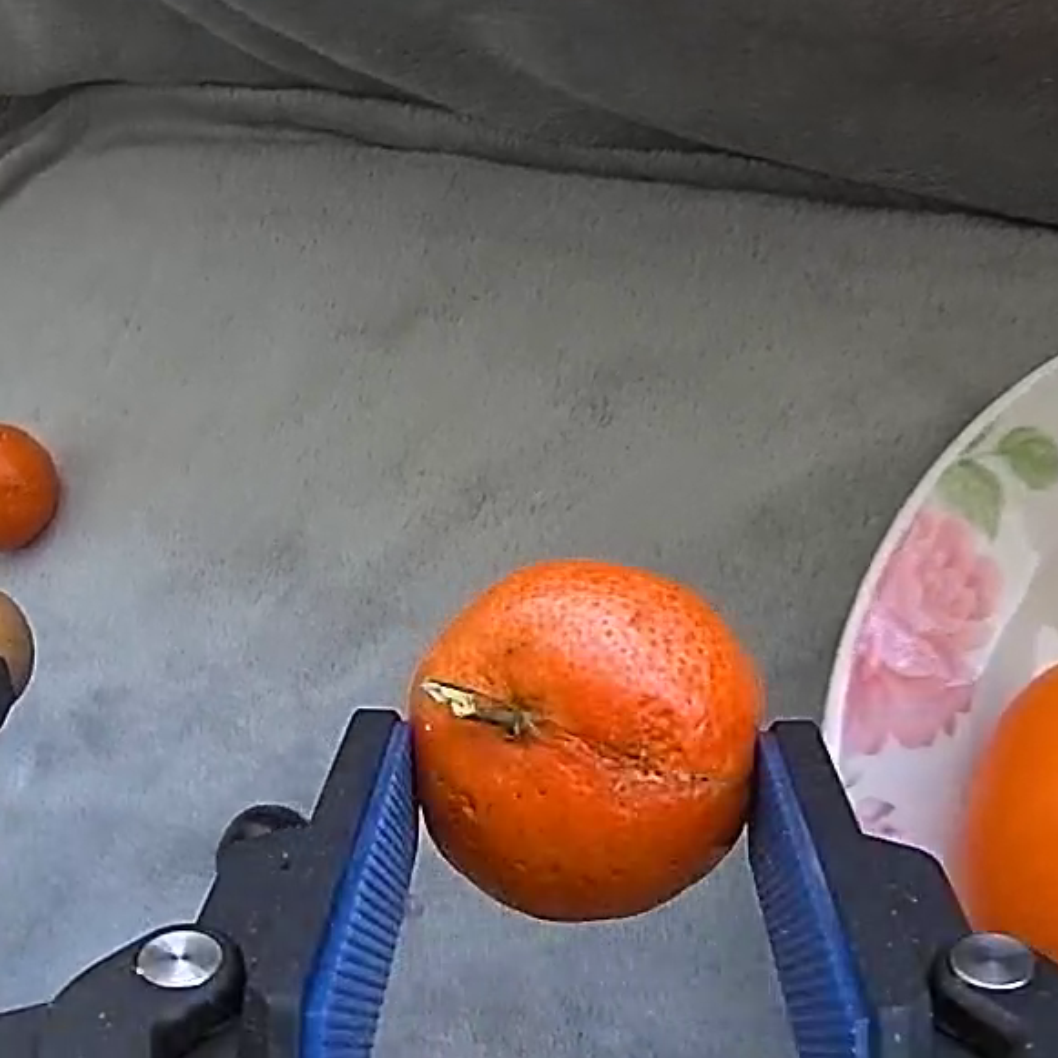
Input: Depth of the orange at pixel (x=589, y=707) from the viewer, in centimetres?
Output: Roughly 11.1 centimetres.
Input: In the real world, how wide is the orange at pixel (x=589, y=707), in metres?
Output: Roughly 0.036 metres.
